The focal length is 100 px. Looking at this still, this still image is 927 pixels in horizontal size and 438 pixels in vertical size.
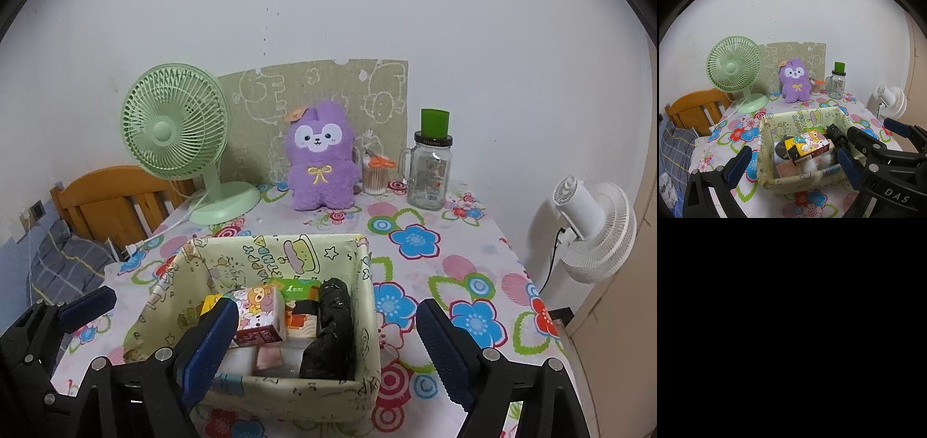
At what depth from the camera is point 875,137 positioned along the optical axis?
0.273m

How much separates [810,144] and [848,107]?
344mm

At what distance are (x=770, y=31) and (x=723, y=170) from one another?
0.566 metres

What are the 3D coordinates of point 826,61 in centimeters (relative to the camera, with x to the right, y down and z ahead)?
(18.0, -31.2, 50.2)

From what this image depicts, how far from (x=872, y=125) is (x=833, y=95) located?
24.3 cm

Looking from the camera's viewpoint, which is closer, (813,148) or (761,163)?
(761,163)

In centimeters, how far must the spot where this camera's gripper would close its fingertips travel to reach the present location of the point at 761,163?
5.9

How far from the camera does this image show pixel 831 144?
0.209m

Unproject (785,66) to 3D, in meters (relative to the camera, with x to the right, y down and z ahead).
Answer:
(-0.044, -0.242, 0.447)

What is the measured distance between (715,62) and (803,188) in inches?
16.74

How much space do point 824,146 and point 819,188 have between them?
103 mm

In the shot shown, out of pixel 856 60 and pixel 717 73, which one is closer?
pixel 717 73

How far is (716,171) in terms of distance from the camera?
59 millimetres

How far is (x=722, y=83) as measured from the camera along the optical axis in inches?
11.39

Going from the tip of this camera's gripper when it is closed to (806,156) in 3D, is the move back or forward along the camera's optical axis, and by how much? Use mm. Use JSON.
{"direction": "forward", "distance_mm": 37}

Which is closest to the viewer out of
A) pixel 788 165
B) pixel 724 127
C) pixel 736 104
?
pixel 788 165

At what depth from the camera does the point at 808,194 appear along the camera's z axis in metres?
0.168

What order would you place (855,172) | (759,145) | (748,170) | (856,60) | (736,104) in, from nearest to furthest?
(855,172) < (759,145) < (748,170) < (736,104) < (856,60)

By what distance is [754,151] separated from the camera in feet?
0.859

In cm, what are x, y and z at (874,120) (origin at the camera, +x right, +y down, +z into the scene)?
(34.7, 1.5, 34.4)

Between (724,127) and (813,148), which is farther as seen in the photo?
(724,127)

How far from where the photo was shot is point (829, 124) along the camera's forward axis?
271mm

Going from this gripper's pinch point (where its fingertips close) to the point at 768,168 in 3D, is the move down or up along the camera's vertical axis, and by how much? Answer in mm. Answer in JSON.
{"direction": "down", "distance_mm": 50}

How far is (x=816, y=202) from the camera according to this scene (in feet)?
0.499

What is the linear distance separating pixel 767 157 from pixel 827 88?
1.519 ft

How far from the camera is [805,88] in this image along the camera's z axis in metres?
0.455

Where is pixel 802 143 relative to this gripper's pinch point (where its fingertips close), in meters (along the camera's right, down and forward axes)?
(0.016, 0.013, 0.053)
